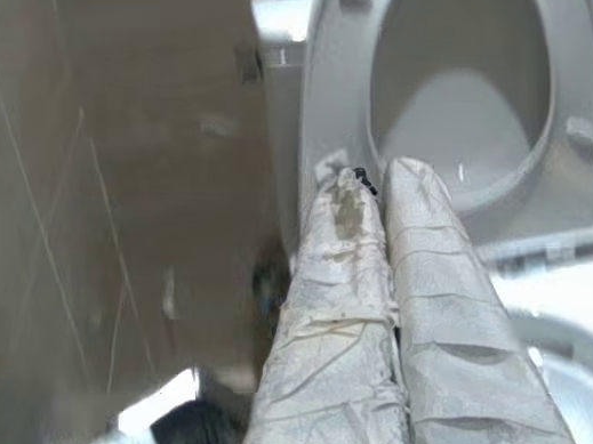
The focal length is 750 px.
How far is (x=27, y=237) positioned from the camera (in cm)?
76.4

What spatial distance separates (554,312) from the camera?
2.940 ft

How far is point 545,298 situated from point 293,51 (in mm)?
433

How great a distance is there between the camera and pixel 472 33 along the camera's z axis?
83.9 cm

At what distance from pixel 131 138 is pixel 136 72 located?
0.109 metres

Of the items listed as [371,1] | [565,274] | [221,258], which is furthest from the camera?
[221,258]

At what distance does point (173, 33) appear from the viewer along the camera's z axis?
1077 mm

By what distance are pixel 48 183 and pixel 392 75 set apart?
41.8 cm

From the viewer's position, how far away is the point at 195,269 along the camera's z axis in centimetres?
130.8

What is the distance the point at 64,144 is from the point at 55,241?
0.161m

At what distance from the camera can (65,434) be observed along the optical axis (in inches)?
31.95

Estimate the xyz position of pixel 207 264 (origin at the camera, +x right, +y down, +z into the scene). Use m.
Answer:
(-0.156, 0.074, 1.305)

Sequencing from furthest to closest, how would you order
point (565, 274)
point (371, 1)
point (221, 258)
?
point (221, 258)
point (565, 274)
point (371, 1)

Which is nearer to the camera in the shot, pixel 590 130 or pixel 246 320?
pixel 590 130

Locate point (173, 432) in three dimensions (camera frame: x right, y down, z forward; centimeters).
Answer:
(-16.8, 28.6, 101.0)

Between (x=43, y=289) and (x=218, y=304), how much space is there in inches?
22.71

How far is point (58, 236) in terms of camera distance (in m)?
0.889

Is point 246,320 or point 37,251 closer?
point 37,251

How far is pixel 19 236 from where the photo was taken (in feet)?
2.425

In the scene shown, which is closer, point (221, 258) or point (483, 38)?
point (483, 38)

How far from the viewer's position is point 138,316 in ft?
4.422

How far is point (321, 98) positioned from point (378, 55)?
0.263 feet

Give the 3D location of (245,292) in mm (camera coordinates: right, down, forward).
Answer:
(-93, 128, 1348)
